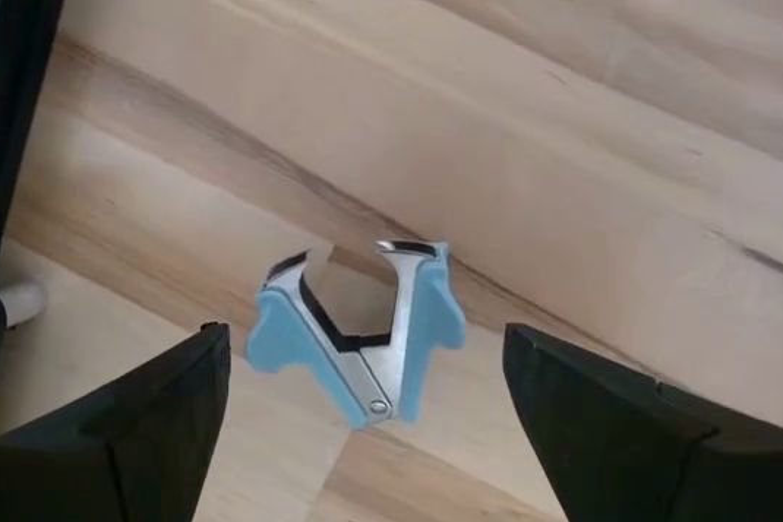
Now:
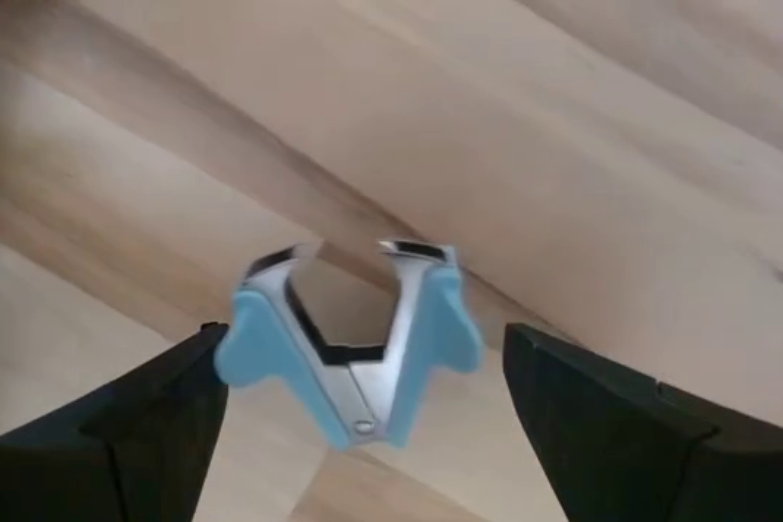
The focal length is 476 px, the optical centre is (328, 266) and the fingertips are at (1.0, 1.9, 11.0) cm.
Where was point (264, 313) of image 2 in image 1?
[284, 309]
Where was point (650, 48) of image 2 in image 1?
[612, 62]
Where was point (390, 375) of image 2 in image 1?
[397, 358]
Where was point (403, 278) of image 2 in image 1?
[399, 272]
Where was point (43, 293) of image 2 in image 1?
[97, 305]
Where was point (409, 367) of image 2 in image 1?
[411, 351]
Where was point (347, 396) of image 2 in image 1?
[361, 379]
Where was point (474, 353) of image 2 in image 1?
[461, 332]
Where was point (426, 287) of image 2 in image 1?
[419, 279]
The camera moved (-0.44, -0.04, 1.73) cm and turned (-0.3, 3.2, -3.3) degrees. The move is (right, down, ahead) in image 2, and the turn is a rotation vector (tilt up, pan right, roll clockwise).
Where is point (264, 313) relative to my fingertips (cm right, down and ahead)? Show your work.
Same point in image 1: (284, 309)
Lens distortion: small, but the parallax is too slight for a reliable depth
Depth: about 9.4 cm
Right of the camera = (x - centre x) * depth / focal length = (264 - 328) * 9.4 / 476 = -1.3 cm
Down from the camera = (y - centre y) * depth / focal length = (313 - 266) * 9.4 / 476 = 0.9 cm
Offset = (right, down, depth) - fingertips = (-1.3, 0.9, 9.4) - (1.0, 1.9, 11.0) = (-2.3, -1.0, -1.6) cm
If I closed now, would that point be between the fingertips? maybe
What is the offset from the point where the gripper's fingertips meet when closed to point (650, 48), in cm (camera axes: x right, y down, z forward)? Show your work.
Same point in image 1: (612, 62)
Lens distortion: small
Without the rotation = (612, 62) rotated by (0.3, -3.2, 3.3) degrees = (588, 81)
Shift in x = 588 - 650 = -62 px
Pixels from centre = 588 - 328 = 260 px
Depth = (focal length * move right - pixels from centre * move ahead) / shift = (476 * (-0.44) - 260 * 1.73) / (-62) = (-209.44 - 449.8) / (-62) = -659.24 / (-62) = 10.6 cm
Right of the camera = (x - centre x) * depth / focal length = (650 - 328) * 10.6 / 476 = 7.2 cm
Down from the camera = (y - centre y) * depth / focal length = (48 - 266) * 10.6 / 476 = -4.9 cm
Offset = (right, down, depth) - fingertips = (7.2, -4.9, 10.6) - (1.0, 1.9, 11.0) = (6.2, -6.8, -0.4) cm
If I closed now, would that point be between the fingertips? no
